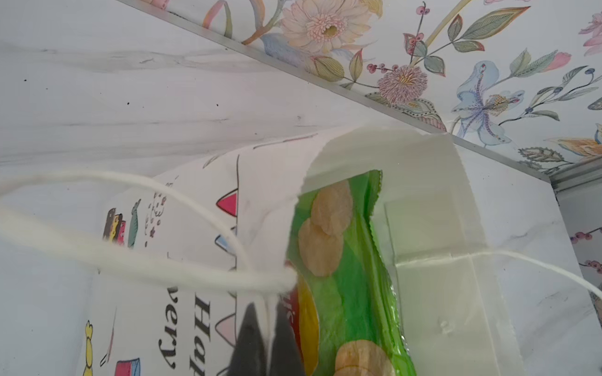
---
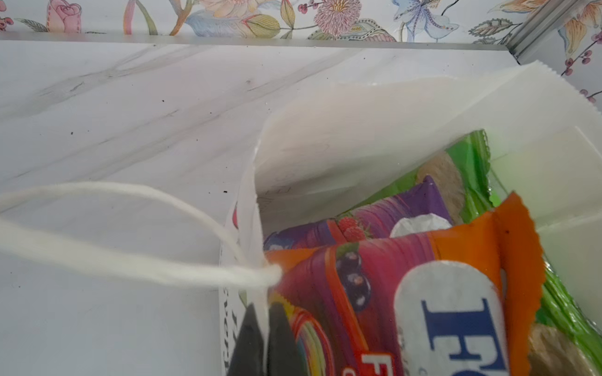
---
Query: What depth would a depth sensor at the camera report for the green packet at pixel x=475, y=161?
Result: Approximately 20.0 centimeters.
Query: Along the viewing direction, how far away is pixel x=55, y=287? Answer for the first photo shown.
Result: About 28.3 centimeters from the camera.
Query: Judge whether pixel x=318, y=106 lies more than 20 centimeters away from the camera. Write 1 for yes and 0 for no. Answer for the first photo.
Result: 1
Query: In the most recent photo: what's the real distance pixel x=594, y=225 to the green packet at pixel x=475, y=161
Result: That's roughly 5.6 centimeters.
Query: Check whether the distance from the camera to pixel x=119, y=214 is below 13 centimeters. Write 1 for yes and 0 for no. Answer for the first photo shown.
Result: 0
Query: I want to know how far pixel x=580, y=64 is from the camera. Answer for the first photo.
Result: About 53.9 centimeters from the camera.
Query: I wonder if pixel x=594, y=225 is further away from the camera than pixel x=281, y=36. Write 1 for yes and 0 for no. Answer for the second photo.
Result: 0
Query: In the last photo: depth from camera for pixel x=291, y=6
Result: It's about 51.5 centimeters away.
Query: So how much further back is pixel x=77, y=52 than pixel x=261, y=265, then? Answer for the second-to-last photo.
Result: 26.1 centimeters more distance.
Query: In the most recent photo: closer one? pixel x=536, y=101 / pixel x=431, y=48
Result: Pixel x=536, y=101, I think.
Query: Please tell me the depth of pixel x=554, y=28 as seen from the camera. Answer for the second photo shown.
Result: It's about 69.9 centimeters away.
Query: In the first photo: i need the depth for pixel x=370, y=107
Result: I'd say 58.2 centimeters.
